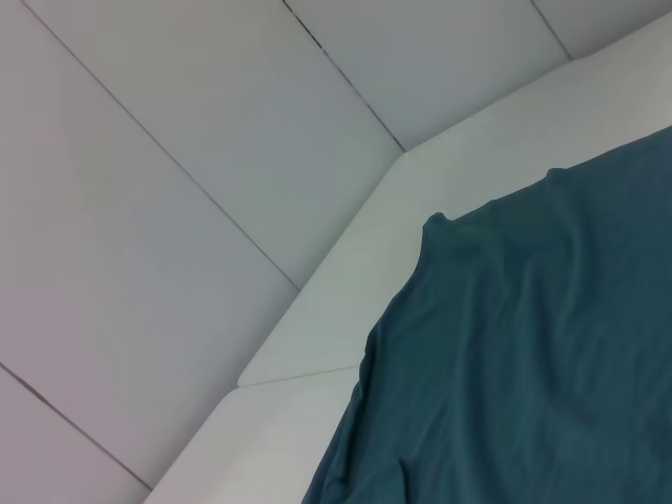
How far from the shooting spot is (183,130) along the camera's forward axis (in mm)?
996

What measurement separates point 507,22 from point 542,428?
0.724 metres

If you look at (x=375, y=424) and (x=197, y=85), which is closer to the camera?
(x=375, y=424)

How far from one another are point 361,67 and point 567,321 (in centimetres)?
79.5

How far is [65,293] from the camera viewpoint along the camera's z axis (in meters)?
0.868

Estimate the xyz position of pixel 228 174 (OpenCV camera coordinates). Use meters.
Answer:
(-0.185, -0.131, 1.039)

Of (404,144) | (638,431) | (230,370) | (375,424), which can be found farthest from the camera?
(404,144)

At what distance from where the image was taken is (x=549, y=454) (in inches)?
15.94

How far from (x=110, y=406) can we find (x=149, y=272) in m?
0.195

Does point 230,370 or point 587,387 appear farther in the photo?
point 230,370

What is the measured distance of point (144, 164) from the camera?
955 mm

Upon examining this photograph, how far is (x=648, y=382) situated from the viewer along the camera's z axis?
15.51 inches

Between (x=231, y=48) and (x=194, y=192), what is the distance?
255 millimetres

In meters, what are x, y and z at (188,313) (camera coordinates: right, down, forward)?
(-0.232, 0.089, 0.965)

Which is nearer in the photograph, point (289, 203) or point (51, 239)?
point (51, 239)

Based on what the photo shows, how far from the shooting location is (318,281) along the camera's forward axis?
3.355 ft

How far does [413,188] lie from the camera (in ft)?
3.407

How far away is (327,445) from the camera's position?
61.3 centimetres

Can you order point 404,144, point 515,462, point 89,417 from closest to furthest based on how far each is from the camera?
point 515,462 → point 89,417 → point 404,144

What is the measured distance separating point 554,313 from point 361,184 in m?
0.731

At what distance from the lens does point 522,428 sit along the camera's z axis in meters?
0.439

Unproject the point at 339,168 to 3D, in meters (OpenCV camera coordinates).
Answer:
(-0.004, -0.160, 1.180)

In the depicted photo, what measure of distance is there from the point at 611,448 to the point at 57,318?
72.2 centimetres
